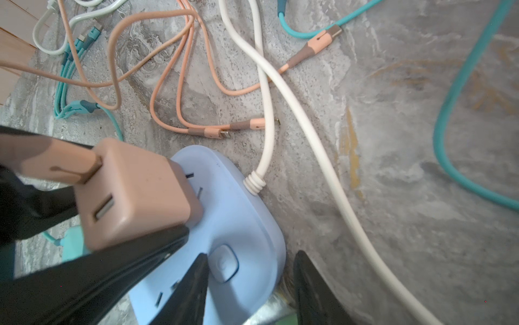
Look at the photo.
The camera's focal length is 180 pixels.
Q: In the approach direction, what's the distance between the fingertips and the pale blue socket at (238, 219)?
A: 1.2 centimeters.
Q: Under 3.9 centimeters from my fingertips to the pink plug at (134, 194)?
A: No.
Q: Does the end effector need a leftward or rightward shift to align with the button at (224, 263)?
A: Left.
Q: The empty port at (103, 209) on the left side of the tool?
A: Yes.
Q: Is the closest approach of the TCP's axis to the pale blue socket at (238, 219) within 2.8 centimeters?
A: Yes.
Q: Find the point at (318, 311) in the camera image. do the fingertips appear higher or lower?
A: Higher.
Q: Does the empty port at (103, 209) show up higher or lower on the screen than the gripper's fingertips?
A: Higher.
